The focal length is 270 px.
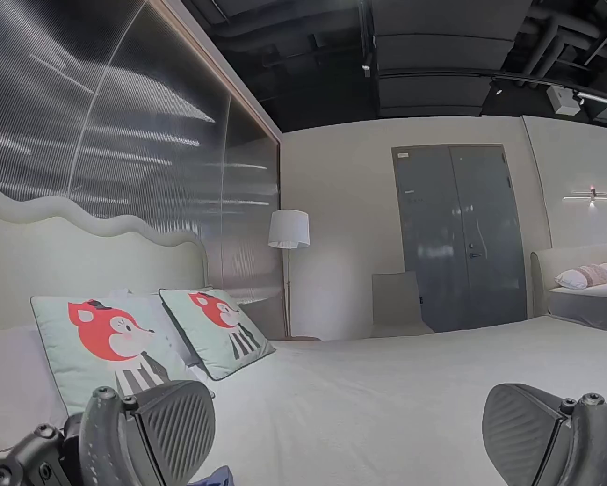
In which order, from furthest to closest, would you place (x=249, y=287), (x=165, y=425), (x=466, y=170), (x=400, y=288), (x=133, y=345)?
(x=466, y=170)
(x=249, y=287)
(x=400, y=288)
(x=133, y=345)
(x=165, y=425)

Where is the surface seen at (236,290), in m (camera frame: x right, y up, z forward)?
(-0.548, -0.374, 2.096)

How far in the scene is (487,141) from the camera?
2.62 metres

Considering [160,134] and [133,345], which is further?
[160,134]

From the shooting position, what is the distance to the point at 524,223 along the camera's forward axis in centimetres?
236.5

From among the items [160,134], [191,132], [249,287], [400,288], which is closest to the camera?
[160,134]

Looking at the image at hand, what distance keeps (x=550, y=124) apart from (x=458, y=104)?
1.53 meters

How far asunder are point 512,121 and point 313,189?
9.314ft

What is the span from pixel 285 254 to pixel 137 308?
2.42 m

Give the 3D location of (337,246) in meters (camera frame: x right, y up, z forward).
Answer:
(0.375, -0.035, 2.939)

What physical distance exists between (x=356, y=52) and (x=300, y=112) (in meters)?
1.13

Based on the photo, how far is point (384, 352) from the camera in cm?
97.1

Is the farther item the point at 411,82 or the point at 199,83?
the point at 411,82

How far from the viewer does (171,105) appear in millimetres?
1471

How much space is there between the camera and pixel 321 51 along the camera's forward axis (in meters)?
3.00

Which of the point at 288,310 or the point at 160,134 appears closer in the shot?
the point at 160,134

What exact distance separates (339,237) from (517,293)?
7.220 feet

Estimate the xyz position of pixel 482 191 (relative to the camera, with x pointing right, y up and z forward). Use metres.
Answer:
(2.047, 0.648, 2.571)

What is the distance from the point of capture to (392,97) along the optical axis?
264.1cm

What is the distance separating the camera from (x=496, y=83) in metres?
1.86

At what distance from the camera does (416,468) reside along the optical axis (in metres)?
0.28

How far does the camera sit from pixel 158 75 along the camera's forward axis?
4.349 feet

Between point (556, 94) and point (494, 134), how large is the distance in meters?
1.45
